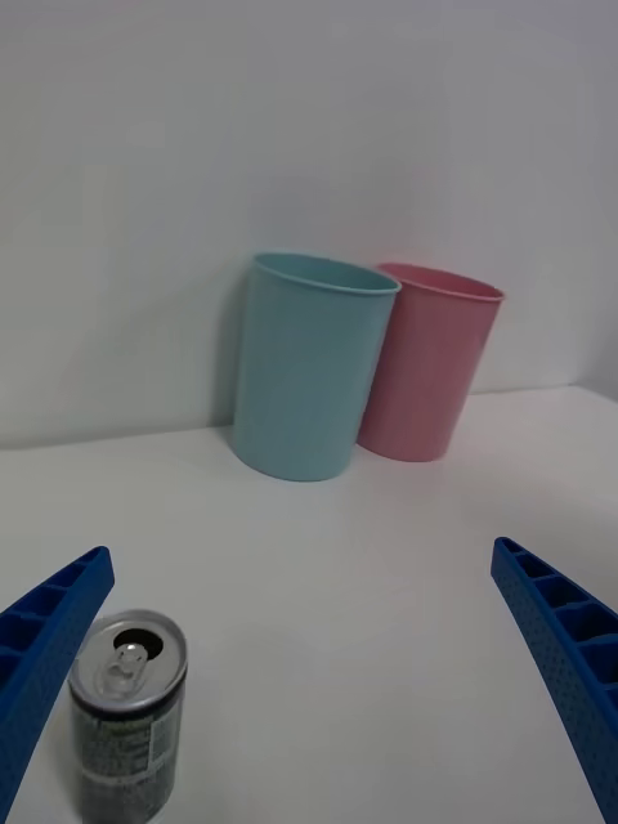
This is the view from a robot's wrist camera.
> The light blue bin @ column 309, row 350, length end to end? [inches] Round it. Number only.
10
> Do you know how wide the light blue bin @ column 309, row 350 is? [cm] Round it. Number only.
15
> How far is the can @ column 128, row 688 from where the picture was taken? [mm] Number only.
219
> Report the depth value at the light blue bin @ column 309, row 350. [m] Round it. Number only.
0.51
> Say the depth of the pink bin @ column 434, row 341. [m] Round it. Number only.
0.59
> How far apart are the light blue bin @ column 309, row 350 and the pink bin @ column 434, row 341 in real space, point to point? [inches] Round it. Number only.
7
